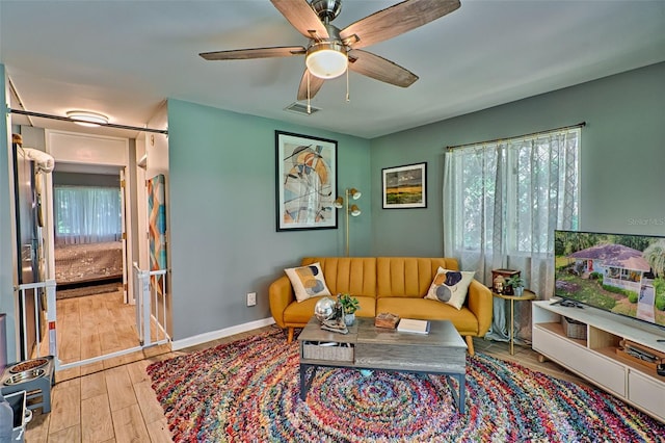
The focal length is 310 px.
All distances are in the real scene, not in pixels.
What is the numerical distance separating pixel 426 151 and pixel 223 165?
246 cm

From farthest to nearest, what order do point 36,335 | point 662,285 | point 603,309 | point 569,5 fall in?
point 36,335, point 603,309, point 662,285, point 569,5

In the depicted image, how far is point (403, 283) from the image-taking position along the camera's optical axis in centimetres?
345

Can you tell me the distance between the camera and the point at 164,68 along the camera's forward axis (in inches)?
90.7

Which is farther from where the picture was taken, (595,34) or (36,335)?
(36,335)

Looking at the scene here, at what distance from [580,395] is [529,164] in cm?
195

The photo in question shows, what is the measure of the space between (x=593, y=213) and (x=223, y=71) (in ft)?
10.7

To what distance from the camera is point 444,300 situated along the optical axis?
303cm

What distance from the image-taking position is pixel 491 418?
76.2 inches

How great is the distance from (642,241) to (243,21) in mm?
2900

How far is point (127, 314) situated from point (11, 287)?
6.61 feet

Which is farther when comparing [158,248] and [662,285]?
[158,248]

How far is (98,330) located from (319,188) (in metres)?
3.05

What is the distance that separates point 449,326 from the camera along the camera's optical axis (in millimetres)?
2332

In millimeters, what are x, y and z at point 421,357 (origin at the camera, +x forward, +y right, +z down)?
(2029, 586, 894)

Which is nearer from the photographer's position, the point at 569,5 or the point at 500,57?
the point at 569,5

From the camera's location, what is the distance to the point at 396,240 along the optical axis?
4.34 m

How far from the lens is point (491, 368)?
2.55 meters

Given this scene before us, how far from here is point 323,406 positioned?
208 cm

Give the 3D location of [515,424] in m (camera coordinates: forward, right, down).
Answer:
(1.88, 1.12, 1.24)

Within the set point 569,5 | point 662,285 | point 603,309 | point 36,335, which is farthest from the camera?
point 36,335

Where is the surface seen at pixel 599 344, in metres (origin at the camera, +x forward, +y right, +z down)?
(2.26, 1.96, 0.91)

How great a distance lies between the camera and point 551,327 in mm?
2656
